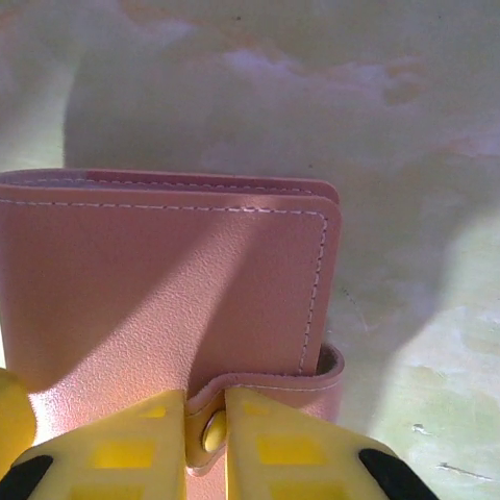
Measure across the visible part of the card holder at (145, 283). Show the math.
Real size ≈ 7.2 cm
Edges: (2, 335), (323, 331)
Apparent size = √((323 − 2)² + (335 − 331)²) = 321 px
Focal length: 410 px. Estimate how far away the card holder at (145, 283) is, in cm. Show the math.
Distance from the camera = focal length × real size / apparent size = 410 × 7.2 / 321 = 9.2 cm
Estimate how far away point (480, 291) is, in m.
0.098
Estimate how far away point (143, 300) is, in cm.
8.6
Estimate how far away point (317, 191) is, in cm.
9.1
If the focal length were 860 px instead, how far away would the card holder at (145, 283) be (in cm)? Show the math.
Distance from the camera = focal length × real size / apparent size = 860 × 7.2 / 321 = 19.3 cm
